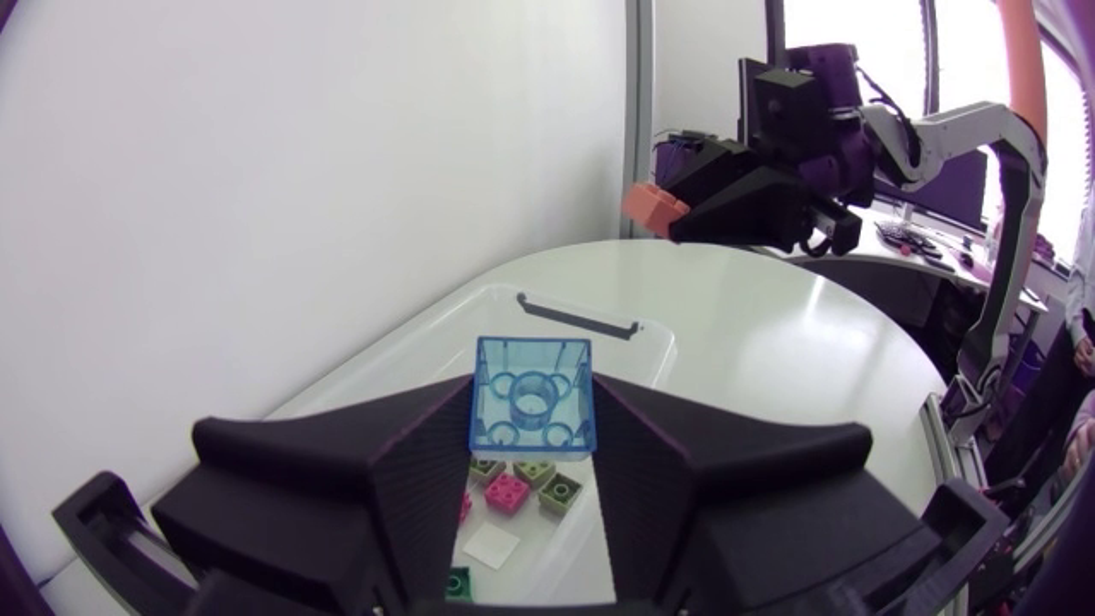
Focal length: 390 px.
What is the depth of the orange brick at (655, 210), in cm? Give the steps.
Real size ≈ 3.1 cm
Endpoints: (629, 192), (673, 222)
Size in pixels = √((673 − 629)² + (222 − 192)²) = 53 px
Distance from the camera = focal length × real size ÷ size in pixels = 390 × 3.1 ÷ 53 = 22.8 cm
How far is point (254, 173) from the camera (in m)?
0.376
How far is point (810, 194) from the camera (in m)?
0.189
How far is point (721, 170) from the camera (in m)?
0.241
